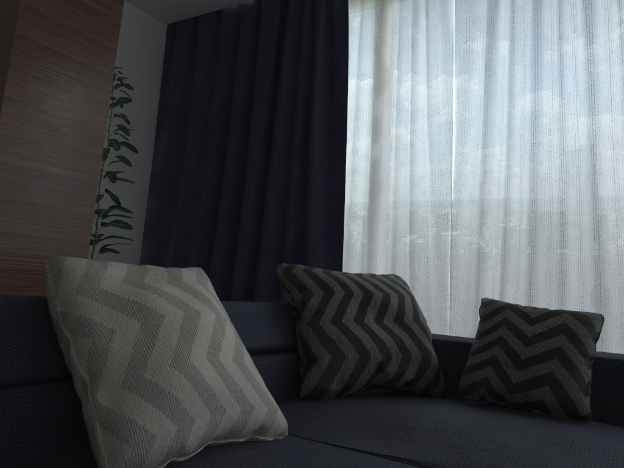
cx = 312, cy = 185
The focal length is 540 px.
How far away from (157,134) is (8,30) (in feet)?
6.24

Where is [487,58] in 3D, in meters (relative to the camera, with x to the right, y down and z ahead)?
(0.90, -0.66, 2.76)

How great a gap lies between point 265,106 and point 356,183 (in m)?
0.82

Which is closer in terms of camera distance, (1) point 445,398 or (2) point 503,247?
(1) point 445,398

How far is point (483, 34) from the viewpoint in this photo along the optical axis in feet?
9.52

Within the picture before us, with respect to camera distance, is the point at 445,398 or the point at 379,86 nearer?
the point at 445,398

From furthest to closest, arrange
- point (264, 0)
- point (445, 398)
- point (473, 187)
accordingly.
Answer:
point (264, 0), point (473, 187), point (445, 398)

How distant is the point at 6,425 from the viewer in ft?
3.24

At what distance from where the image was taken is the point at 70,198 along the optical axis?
7.29 feet

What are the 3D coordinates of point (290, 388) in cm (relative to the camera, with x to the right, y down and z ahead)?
(-7, 66, 176)

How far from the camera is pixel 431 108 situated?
2.92 metres

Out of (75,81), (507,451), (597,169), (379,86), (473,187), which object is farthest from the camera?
(379,86)

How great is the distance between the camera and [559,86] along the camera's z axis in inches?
102

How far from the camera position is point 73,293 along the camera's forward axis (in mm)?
1043

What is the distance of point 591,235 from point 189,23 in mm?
3026

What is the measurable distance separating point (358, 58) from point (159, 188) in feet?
5.45

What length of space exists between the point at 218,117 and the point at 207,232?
777mm

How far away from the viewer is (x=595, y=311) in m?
2.32

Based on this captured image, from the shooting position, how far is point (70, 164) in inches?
87.7

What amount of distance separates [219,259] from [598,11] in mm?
2479

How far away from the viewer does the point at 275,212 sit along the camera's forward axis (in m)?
3.26

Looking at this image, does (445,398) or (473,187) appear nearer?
(445,398)

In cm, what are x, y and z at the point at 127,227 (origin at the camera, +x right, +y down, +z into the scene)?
(-104, 23, 303)
